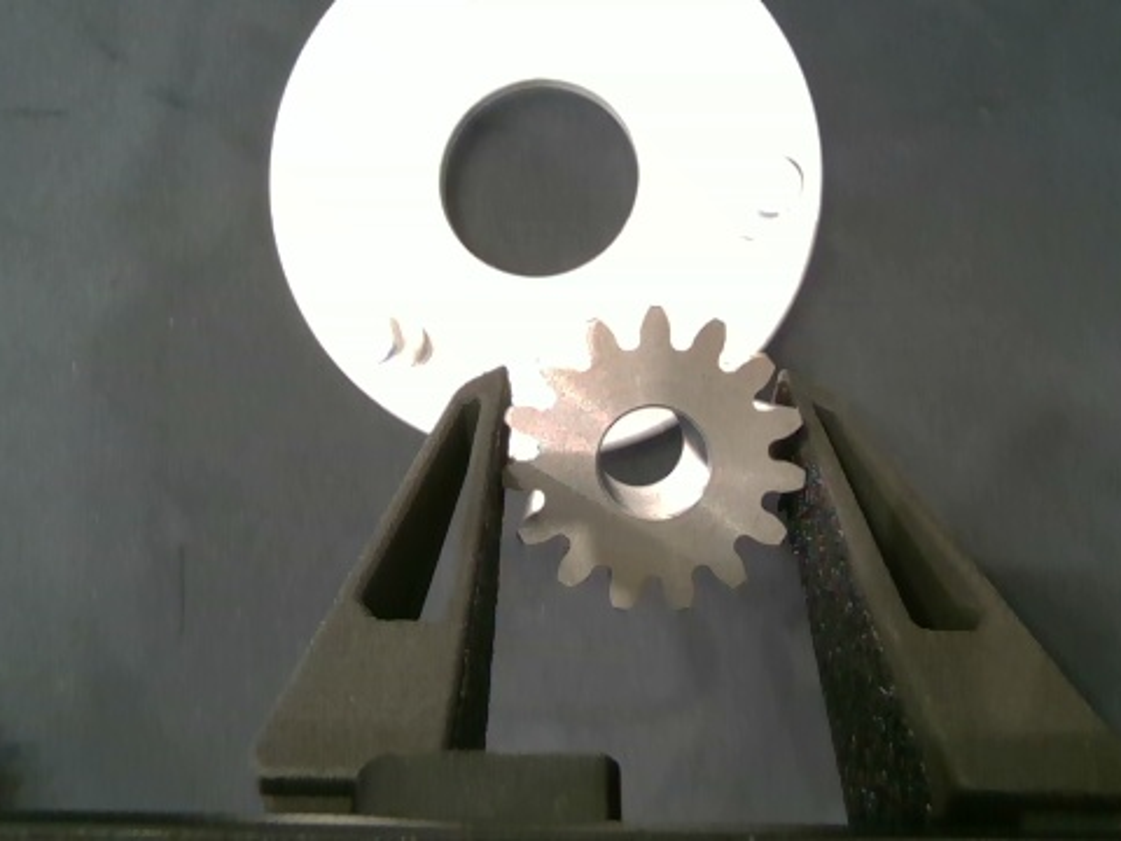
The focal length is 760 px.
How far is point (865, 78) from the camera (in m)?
0.192
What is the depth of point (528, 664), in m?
0.202
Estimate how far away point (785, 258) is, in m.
0.188
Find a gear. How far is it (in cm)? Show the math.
Position in the image: (657, 529)
Opposite edges: (649, 309), (660, 578)
Span in the image = √((660 − 649)² + (578 − 309)²) = 269 px
Actual span ≈ 3.6 cm
Depth = focal length × actual span ÷ span in the image = 760 × 3.6 ÷ 269 = 10.2 cm
